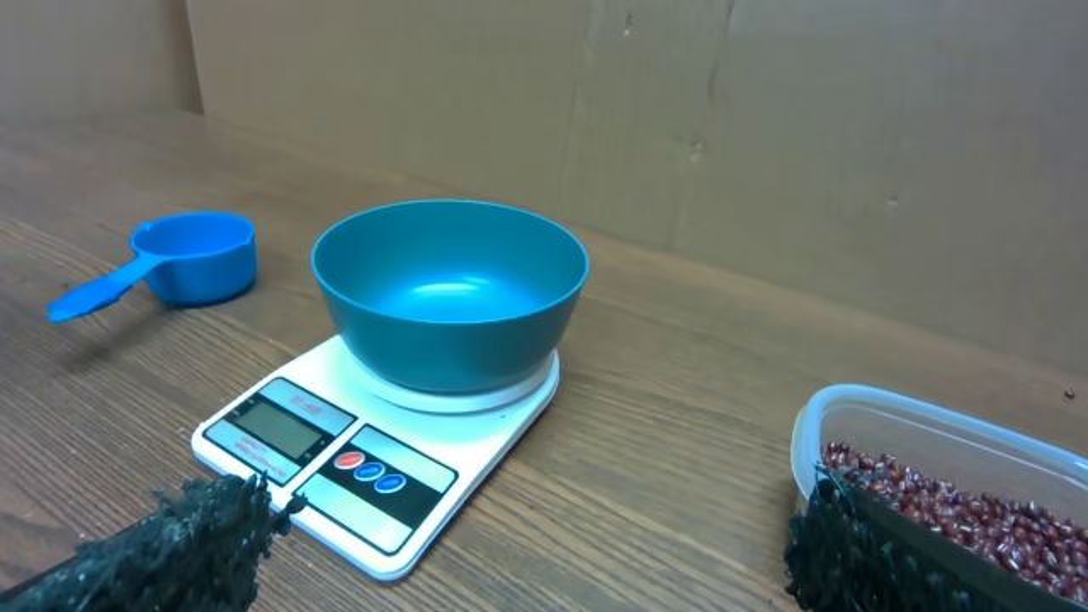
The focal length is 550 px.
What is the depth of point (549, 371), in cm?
37.2
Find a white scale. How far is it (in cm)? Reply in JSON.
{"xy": [386, 451], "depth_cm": 30.5}
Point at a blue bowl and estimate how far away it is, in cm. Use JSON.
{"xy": [451, 274], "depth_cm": 42.0}
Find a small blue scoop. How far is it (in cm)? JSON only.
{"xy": [206, 264], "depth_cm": 42.3}
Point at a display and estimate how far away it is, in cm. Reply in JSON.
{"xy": [269, 424], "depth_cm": 31.5}
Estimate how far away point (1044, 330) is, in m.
0.50
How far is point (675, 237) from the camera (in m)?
0.62
